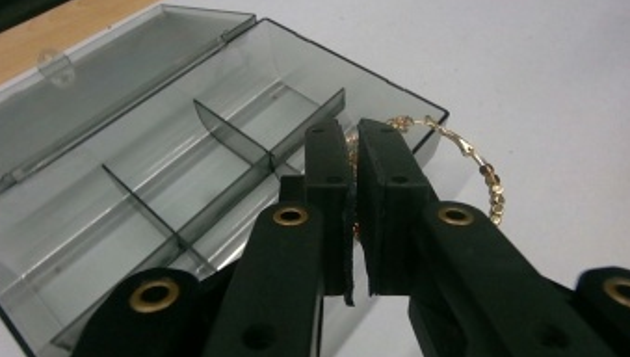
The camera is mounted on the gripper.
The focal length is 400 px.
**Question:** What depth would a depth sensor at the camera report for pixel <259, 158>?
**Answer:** About 21.6 cm

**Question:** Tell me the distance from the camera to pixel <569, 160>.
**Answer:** About 22.5 cm

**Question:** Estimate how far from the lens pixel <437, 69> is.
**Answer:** About 27.4 cm

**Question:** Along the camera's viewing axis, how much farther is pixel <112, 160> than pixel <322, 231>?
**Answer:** About 14.0 cm

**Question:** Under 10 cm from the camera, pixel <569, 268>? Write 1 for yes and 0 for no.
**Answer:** 0

